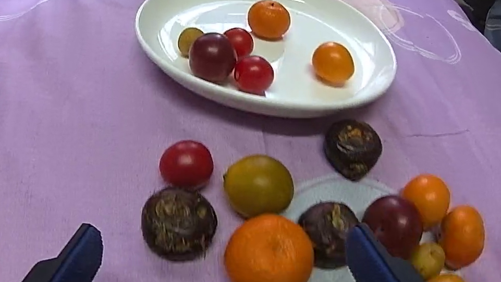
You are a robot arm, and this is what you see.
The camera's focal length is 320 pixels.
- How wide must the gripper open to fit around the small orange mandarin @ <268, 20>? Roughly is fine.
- 5 centimeters
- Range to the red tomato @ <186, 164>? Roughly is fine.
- 19 centimeters
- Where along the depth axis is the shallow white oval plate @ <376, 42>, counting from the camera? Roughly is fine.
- 31 centimeters
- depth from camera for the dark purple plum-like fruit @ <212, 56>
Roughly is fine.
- 24 centimeters
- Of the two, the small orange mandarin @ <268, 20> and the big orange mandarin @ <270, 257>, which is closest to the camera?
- the big orange mandarin
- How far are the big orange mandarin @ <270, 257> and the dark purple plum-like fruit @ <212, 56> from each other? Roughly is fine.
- 16 centimeters
